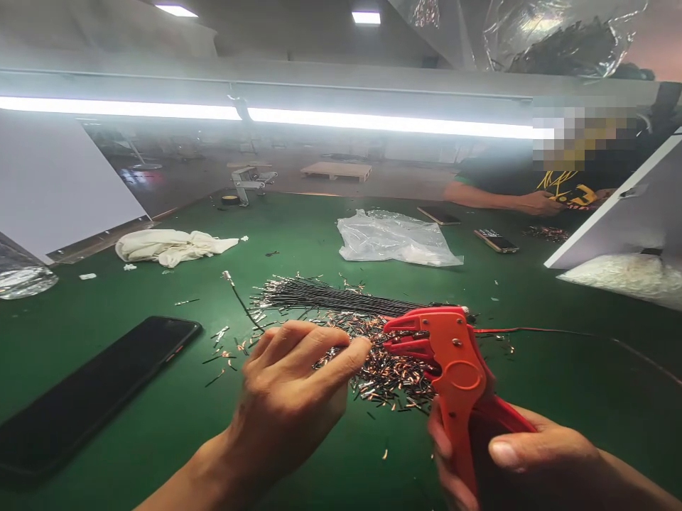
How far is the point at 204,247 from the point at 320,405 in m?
0.454

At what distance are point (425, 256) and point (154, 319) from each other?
453mm

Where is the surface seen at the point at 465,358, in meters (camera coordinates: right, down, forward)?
(0.092, 0.100, 0.157)

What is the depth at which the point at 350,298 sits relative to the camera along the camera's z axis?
363 mm

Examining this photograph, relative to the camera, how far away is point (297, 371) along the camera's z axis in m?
0.139

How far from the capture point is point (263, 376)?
0.458 ft

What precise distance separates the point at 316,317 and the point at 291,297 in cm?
6.3

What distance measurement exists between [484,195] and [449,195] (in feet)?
0.402

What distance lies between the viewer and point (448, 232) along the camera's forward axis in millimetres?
594

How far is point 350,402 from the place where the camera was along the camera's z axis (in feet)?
0.784

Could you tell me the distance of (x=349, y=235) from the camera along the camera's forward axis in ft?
1.661

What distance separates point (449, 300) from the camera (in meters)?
0.364

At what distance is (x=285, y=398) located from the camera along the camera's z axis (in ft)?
0.414

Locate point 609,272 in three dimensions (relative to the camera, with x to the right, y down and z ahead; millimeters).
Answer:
(486, 40, 356)

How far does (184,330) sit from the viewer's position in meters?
0.316

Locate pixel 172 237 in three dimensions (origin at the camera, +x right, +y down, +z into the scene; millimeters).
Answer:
(-319, -48, 468)

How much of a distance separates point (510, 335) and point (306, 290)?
0.318m

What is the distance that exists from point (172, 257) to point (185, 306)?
0.155 meters
